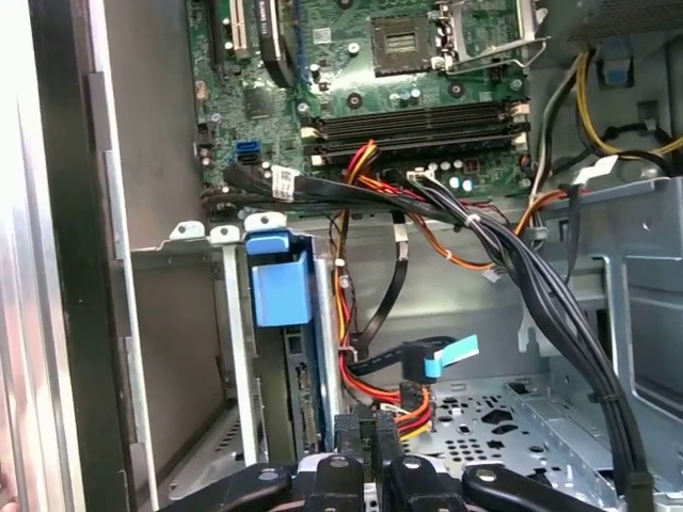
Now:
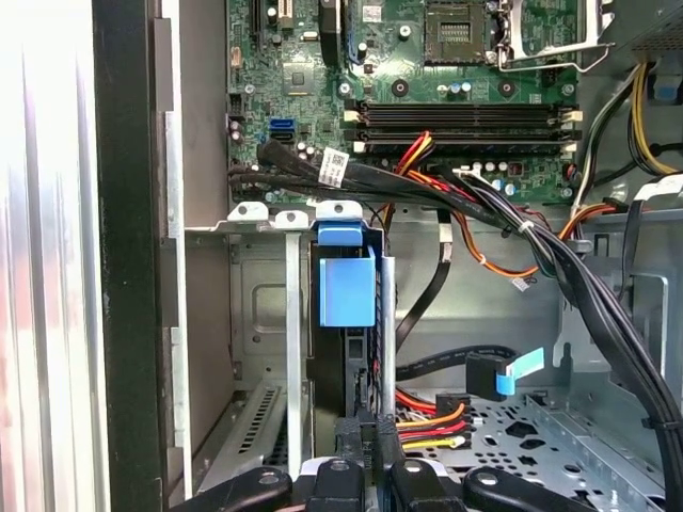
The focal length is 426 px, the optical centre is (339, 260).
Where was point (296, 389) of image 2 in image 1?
[244, 387]
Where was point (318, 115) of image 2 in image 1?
[281, 135]
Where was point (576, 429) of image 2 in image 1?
[554, 412]
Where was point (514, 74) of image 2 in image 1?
[462, 75]
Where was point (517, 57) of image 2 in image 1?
[462, 59]
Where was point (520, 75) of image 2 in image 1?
[468, 75]
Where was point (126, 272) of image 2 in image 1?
[81, 292]
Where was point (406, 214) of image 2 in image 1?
[373, 219]
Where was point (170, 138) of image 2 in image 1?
[111, 173]
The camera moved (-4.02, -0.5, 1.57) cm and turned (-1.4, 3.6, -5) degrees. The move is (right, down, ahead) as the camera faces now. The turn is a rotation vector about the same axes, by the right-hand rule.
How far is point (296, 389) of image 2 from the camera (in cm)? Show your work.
Same point in image 1: (244, 387)
Lens distortion: small
Without the rotation = (244, 387) rotated by (1.4, -3.6, 5) degrees = (206, 368)
Shift in x = 206 - 296 = -90 px
Pixels from centre = 206 - 339 = -133 px
Depth = (focal length * move right - pixels from centre * move ahead) / shift = (426 * (-4.02) - (-133) * 1.57) / (-90) = (-1712.52 - (-208.81)) / (-90) = -1503.71 / (-90) = 16.7 cm
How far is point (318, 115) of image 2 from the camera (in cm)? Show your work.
Same point in image 1: (281, 135)
Lens distortion: small
Without the rotation = (281, 135) rotated by (1.4, -3.6, 5) degrees = (265, 116)
Shift in x = 265 - 318 = -53 px
Pixels from centre = 265 - 339 = -74 px
Depth = (focal length * move right - pixels from centre * move ahead) / shift = (426 * (-4.02) - (-74) * 1.57) / (-53) = (-1712.52 - (-116.18)) / (-53) = -1596.34 / (-53) = 30.1 cm
